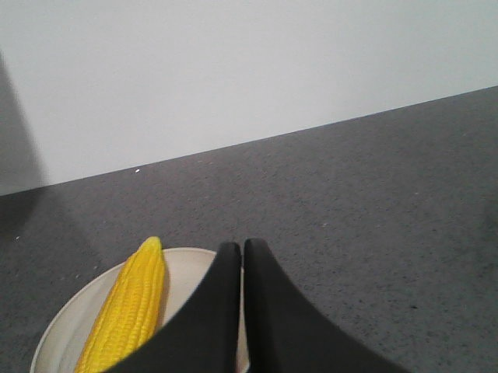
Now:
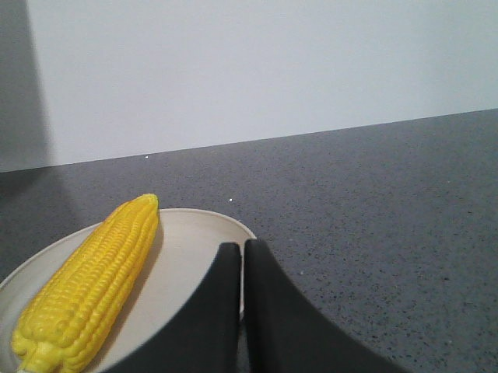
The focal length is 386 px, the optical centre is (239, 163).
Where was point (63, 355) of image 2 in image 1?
out of view
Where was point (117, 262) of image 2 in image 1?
[137, 324]
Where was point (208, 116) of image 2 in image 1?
[191, 121]
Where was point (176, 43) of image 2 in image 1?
[152, 55]
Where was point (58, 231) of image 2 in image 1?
[71, 271]
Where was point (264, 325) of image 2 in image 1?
on the gripper
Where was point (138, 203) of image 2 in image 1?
[145, 254]
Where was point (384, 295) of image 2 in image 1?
[364, 329]
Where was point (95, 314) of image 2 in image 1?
out of view
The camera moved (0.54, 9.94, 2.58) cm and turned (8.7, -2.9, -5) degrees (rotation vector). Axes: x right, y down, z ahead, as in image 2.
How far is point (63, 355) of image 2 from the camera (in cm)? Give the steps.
Same point in image 1: out of view, so can't triangulate
Estimated depth ≈ 20.8 cm
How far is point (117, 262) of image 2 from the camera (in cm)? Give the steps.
Same point in image 1: (137, 324)
Lens distortion: small
Corrected for the turn = (137, 324) rotated by (-8.7, 2.9, 5) degrees = (133, 386)
Parallax in y = 386 - 262 = 124 px
Pixels from centre = 386 - 163 = 223 px
Depth = (focal length * move down - pixels from centre * move ahead) / parallax = (386 * 9.94 - 223 * 2.58) / 124 = (3836.84 - 575.34) / 124 = 3261.5 / 124 = 26.3 cm
